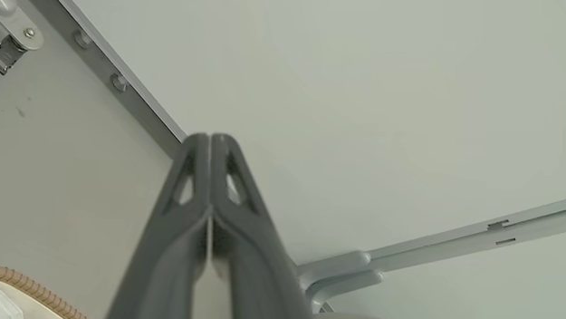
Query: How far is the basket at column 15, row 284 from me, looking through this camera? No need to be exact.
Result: 356 millimeters.
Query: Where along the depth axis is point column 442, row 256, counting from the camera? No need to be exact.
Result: 974 millimeters.
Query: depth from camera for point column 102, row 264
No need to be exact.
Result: 635 millimeters.
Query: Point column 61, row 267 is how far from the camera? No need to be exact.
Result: 567 millimeters.
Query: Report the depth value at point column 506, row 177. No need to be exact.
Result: 826 millimeters.
